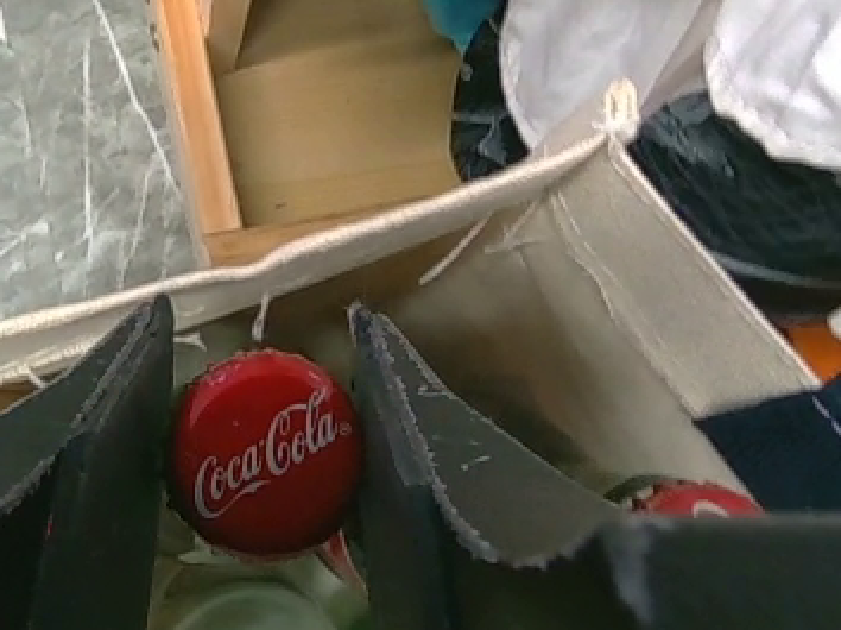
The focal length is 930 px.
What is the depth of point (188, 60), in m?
0.373
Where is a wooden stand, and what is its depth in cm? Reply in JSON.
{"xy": [305, 70], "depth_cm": 43.0}
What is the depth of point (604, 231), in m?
0.179
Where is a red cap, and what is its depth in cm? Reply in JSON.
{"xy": [269, 433], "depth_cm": 12.0}
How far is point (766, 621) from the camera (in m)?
0.032
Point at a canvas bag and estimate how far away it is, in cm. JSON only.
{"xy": [549, 284], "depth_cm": 20.5}
